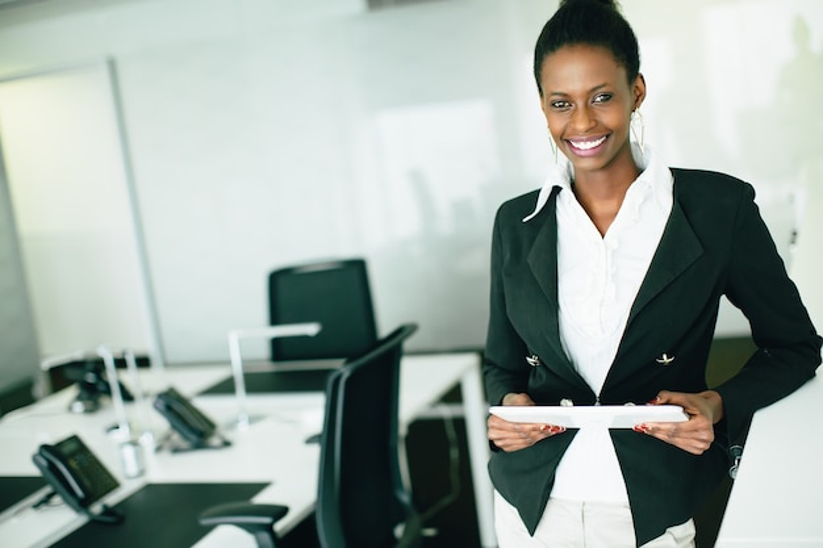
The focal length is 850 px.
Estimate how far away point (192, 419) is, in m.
2.475
